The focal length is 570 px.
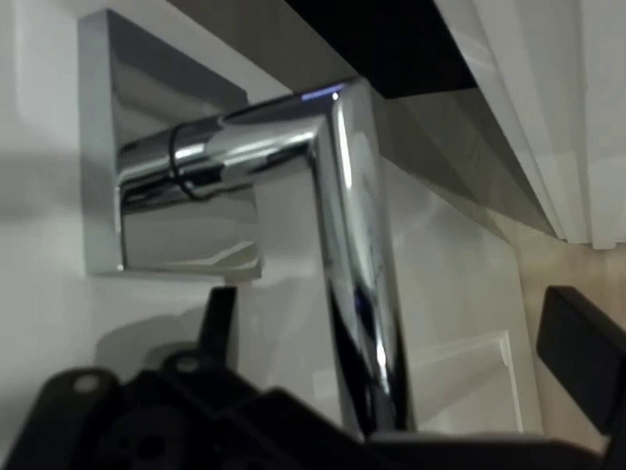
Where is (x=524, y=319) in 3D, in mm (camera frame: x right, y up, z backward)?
(357, -144, -992)

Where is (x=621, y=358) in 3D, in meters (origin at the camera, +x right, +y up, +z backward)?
(0.067, -0.027, -0.129)

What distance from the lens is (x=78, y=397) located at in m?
0.101

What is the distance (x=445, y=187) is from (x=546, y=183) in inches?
24.47

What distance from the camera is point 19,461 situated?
0.281ft

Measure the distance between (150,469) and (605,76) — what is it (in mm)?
221

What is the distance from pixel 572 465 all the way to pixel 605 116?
0.778 feet

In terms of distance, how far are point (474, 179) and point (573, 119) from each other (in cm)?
79.0

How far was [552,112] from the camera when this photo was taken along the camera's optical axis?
29.6cm

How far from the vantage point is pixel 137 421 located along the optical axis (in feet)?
0.357

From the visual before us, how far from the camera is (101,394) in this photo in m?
0.102

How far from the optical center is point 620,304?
93.5cm

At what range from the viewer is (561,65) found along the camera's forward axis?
23.7 cm

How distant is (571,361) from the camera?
0.147 metres

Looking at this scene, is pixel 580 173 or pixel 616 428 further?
pixel 580 173

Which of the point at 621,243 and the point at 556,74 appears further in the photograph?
the point at 621,243

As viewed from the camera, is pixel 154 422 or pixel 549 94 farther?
pixel 549 94
